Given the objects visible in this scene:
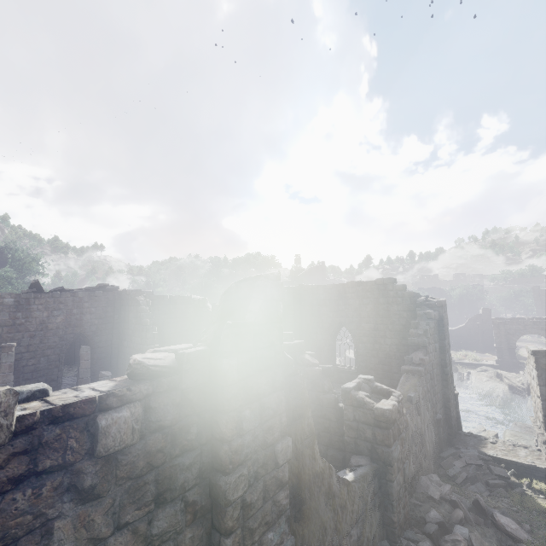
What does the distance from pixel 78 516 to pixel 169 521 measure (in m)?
1.07

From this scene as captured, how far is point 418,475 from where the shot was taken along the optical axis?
9.75 metres

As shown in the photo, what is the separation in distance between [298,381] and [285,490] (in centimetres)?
167

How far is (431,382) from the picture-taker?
13195mm

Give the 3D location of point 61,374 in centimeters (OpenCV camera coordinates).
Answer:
(-1407, 674, 1819)

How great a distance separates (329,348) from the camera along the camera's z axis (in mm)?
19594

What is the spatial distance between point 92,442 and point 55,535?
2.38 feet

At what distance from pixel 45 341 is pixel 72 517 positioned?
65.5ft

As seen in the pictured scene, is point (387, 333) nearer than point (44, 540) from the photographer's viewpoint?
No

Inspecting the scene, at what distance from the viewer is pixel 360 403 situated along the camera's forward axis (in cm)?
795

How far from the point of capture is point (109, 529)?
107 inches

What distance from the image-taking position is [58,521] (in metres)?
2.43

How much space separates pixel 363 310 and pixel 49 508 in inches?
699

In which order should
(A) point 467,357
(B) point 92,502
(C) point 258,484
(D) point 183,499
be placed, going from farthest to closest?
(A) point 467,357 > (C) point 258,484 > (D) point 183,499 > (B) point 92,502

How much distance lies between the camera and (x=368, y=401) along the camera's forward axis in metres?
7.89

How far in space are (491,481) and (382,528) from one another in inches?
276

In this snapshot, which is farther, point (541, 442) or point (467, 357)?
point (467, 357)

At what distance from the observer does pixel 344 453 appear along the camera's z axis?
8.51 meters

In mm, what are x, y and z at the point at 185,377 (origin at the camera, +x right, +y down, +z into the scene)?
(-1101, 1316, 3438)

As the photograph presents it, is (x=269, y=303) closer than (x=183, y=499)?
No

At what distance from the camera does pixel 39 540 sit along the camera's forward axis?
2326mm

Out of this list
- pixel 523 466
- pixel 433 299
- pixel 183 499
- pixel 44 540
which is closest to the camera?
pixel 44 540

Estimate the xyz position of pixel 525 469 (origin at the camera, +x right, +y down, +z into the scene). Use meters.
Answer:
(11.04, 8.58, 11.91)
